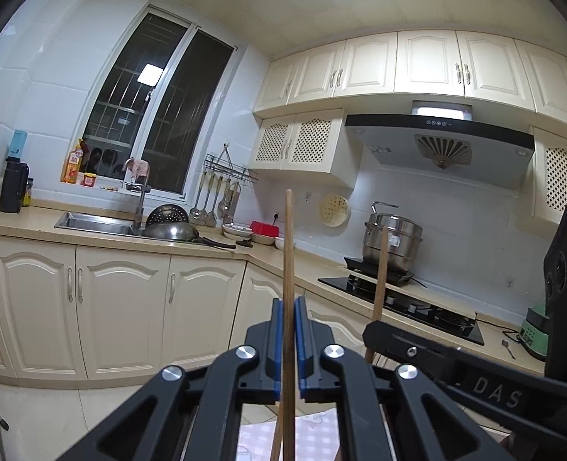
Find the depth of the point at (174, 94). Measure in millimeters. Approximately 1330 mm.
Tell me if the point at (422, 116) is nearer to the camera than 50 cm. No.
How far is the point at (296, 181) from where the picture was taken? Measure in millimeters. Approximately 1770 mm.
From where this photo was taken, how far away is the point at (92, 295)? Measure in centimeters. Approximately 69.2 cm.
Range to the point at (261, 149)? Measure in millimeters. Approximately 1743 mm.
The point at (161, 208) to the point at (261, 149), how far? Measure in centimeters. Approximately 88.8 cm.
